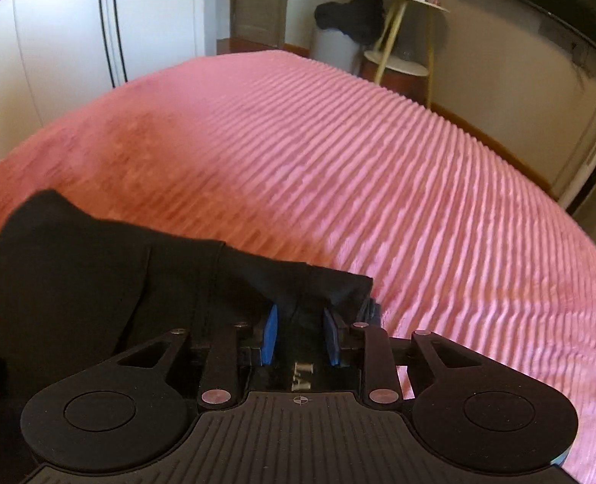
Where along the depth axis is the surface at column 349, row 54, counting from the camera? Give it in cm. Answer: Its depth is about 147.3 cm.
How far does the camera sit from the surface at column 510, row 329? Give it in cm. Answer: 18.7 cm, roughly.
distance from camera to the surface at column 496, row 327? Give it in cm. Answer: Close to 18.9 cm.
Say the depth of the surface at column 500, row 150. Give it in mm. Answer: It's 1299 mm away.
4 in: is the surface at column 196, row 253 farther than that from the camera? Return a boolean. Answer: true
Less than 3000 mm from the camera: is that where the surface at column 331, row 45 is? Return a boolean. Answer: true
